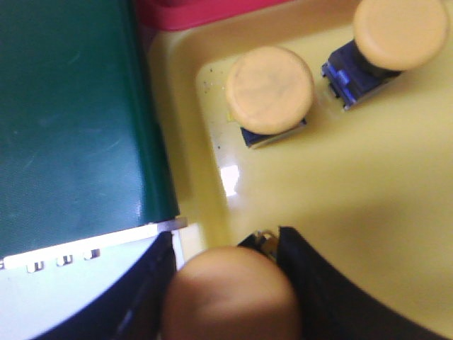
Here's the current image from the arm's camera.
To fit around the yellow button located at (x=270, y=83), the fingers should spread 4 cm.
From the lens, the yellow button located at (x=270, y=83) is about 15 cm away.
